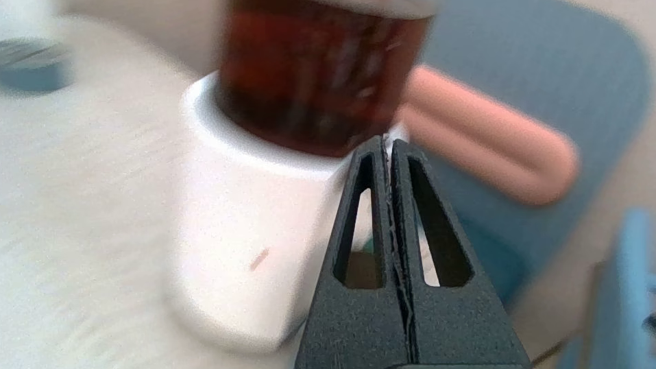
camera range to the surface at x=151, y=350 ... 475 mm
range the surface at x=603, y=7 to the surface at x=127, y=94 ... 1072 mm
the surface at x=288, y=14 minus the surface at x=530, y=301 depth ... -1044 mm
